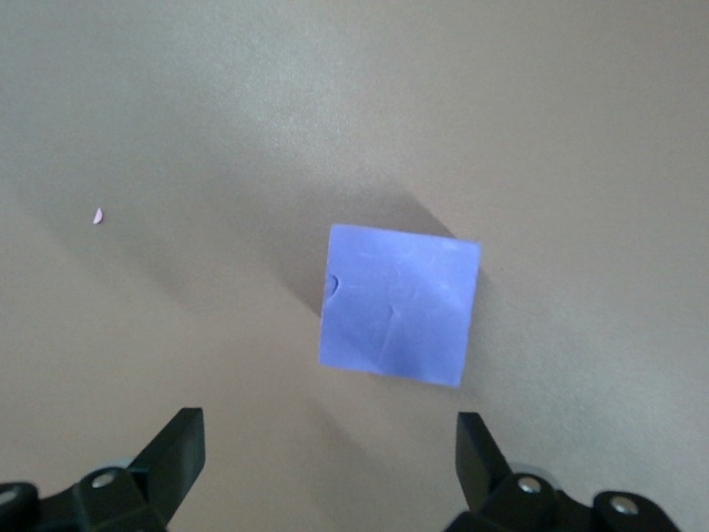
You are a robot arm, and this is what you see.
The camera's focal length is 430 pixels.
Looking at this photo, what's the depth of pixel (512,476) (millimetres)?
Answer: approximately 110 millimetres
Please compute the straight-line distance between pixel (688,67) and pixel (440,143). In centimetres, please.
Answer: approximately 12.6 centimetres
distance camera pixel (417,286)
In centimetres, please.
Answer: approximately 17.4 centimetres
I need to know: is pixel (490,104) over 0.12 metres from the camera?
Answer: yes
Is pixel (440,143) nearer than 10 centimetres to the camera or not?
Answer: no
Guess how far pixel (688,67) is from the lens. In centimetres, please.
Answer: approximately 21.1 centimetres
